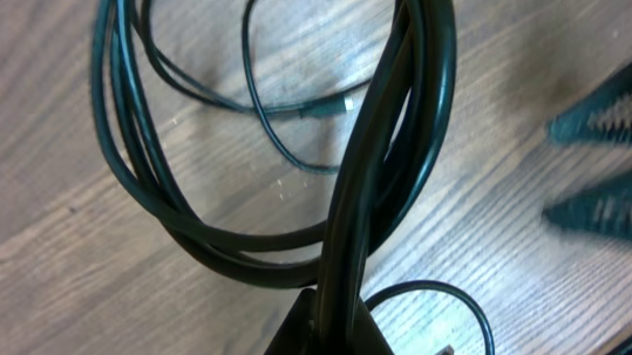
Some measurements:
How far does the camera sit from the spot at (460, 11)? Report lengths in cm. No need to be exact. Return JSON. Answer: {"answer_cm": 28}
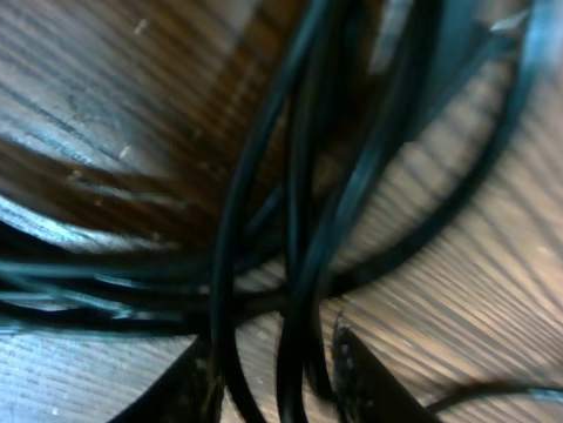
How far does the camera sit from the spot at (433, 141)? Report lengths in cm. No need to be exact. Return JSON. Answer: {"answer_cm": 8}
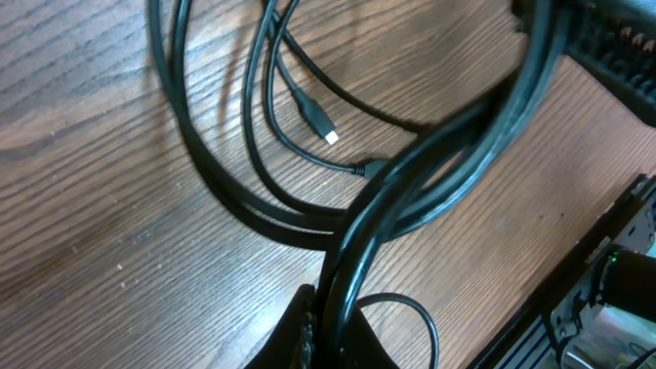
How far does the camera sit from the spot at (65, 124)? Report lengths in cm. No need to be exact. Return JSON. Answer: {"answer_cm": 16}
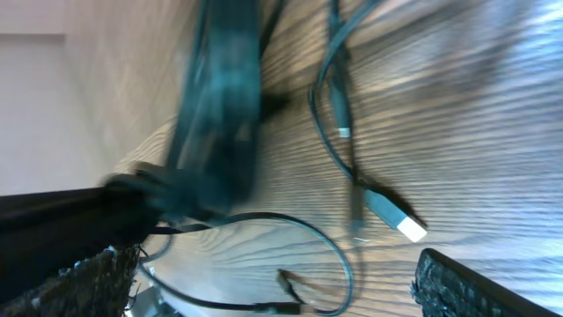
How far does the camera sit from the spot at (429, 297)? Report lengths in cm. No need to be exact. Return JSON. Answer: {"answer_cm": 9}
